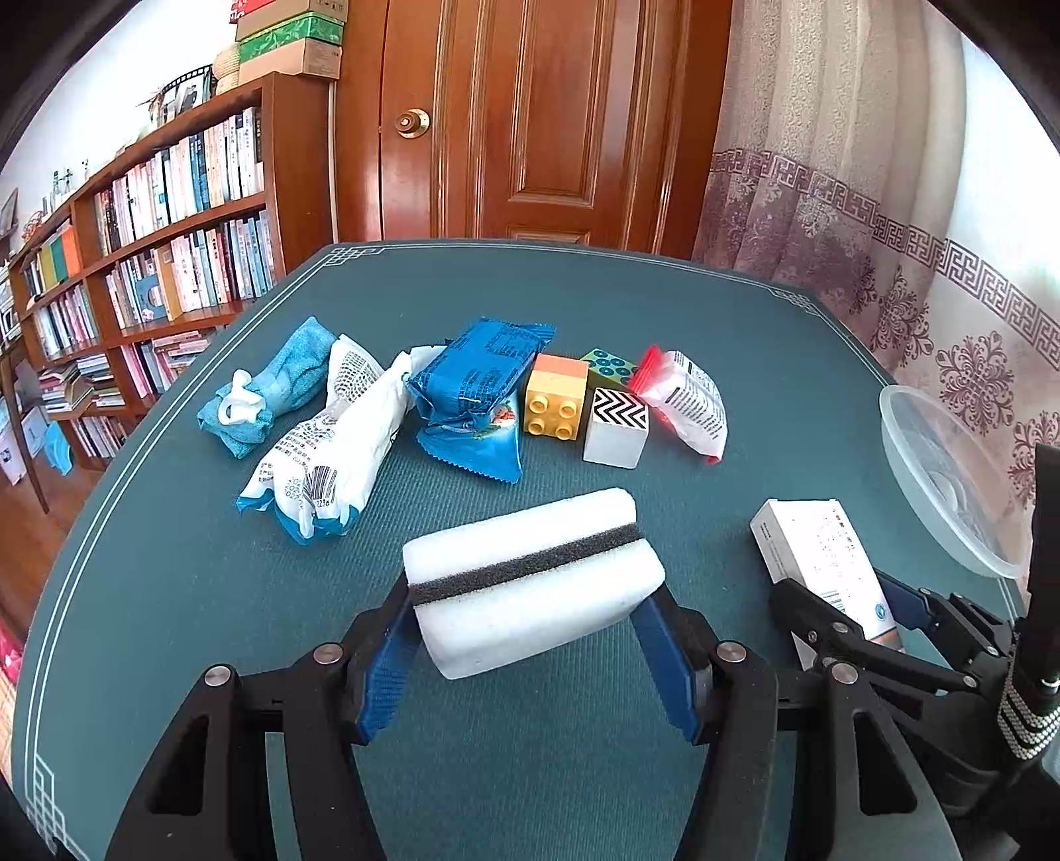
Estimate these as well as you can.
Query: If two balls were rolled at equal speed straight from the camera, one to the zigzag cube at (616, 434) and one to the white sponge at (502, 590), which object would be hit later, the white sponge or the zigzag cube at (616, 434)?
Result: the zigzag cube
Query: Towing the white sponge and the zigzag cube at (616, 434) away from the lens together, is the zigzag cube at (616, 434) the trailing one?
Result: no
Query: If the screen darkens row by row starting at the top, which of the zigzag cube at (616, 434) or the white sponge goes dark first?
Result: the zigzag cube
